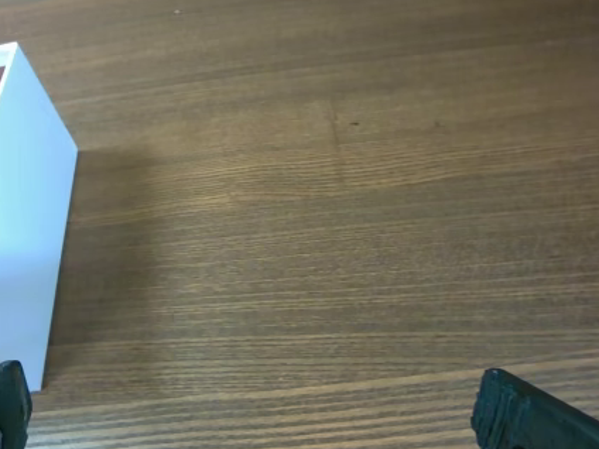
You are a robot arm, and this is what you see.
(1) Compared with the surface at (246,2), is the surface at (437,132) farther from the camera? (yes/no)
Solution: no
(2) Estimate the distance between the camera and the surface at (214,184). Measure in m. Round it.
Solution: 0.31
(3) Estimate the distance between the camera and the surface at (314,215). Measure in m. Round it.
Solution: 0.29
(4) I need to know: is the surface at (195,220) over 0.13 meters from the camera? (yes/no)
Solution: yes
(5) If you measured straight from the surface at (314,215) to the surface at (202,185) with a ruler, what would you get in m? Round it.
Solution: 0.08
